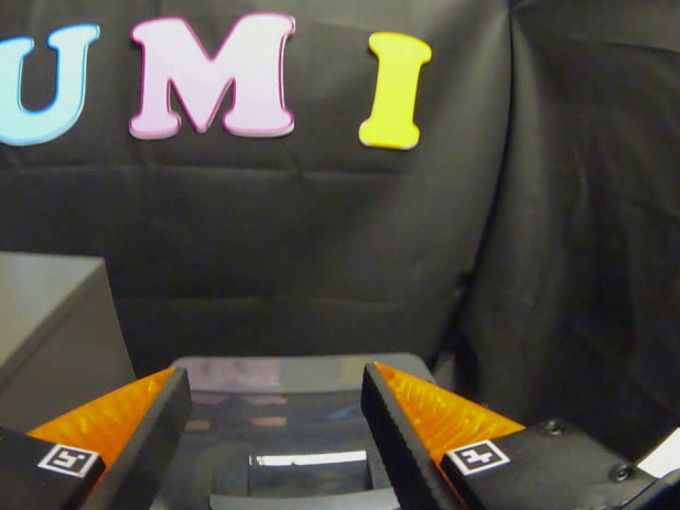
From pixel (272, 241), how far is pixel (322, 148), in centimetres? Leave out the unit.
22.6
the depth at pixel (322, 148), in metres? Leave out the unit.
0.628
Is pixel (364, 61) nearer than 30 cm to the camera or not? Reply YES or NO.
NO
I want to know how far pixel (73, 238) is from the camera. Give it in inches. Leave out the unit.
22.3
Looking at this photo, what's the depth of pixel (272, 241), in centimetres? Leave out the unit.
68.9
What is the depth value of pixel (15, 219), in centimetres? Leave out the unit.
50.4
